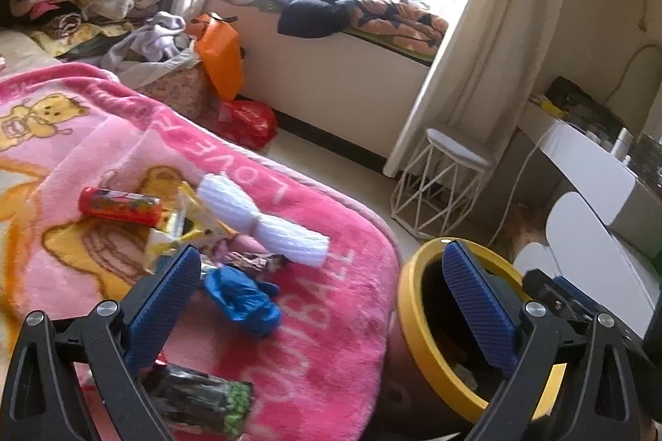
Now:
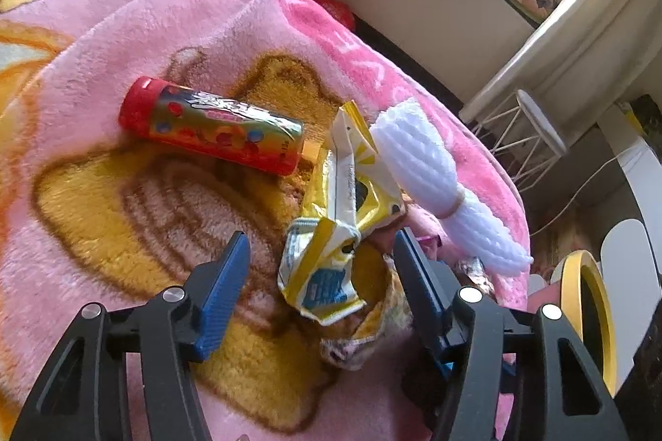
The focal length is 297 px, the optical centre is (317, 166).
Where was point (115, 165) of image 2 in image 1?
[78, 227]
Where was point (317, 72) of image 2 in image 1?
[180, 171]
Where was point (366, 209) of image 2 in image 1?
[189, 232]
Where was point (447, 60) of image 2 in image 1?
[363, 126]
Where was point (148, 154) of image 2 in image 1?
[93, 222]
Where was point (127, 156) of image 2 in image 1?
[83, 223]
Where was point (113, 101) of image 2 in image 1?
[75, 200]
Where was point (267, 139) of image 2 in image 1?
[139, 207]
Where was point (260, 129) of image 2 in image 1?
[136, 203]
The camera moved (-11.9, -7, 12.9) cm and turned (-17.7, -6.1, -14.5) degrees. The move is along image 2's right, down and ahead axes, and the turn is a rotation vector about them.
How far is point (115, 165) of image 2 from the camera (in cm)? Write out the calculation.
Match in image 1: (78, 227)
Lens distortion: too large to triangulate
Depth by eye: about 11.7 cm
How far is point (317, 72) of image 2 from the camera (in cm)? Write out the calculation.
Match in image 1: (180, 171)
Lens distortion: too large to triangulate
Depth by eye: about 21.5 cm
